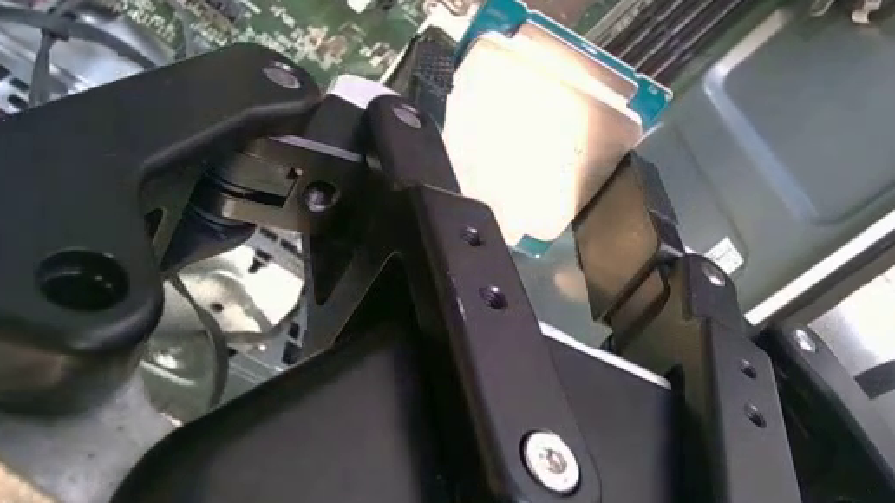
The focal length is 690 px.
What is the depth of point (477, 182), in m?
0.150
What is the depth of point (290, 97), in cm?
9.9
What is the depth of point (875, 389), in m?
0.356
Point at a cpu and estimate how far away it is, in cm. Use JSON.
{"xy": [540, 120], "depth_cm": 14.3}
